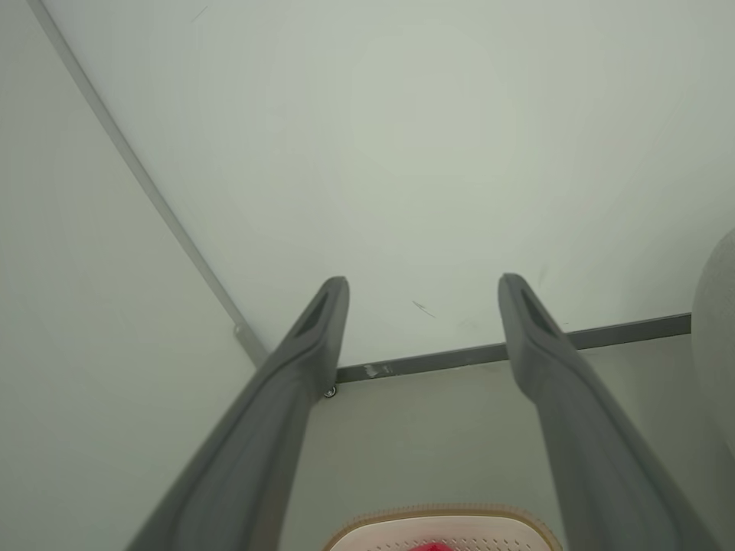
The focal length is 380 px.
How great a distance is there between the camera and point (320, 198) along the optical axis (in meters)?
0.786

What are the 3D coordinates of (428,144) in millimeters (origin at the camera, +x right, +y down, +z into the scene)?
(106, -224, 660)

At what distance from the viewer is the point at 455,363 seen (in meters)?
0.862

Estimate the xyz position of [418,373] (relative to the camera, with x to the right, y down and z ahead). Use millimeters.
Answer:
(129, 245, 927)

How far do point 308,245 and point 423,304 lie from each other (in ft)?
0.914

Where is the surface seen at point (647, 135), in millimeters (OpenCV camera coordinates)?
(415, -210, 534)

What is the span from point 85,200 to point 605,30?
3.081 ft

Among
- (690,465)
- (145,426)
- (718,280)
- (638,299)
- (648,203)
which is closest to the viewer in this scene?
(718,280)

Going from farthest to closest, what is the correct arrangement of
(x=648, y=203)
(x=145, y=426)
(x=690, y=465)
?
(x=145, y=426) → (x=648, y=203) → (x=690, y=465)

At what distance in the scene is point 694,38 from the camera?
464mm

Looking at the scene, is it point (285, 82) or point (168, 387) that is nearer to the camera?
point (285, 82)

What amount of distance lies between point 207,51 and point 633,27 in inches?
26.82

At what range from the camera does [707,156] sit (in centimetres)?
51.7

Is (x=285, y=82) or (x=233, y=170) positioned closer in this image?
(x=285, y=82)

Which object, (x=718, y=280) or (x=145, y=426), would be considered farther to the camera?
(x=145, y=426)

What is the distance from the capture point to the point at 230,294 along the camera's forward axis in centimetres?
100.3

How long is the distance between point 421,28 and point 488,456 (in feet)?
2.327

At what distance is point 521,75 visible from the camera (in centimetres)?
56.2

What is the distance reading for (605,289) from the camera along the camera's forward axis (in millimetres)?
663

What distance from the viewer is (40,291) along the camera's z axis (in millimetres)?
684

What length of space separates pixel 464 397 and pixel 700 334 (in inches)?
18.52

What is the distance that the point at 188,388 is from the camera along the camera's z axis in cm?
85.6

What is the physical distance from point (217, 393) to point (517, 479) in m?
0.683
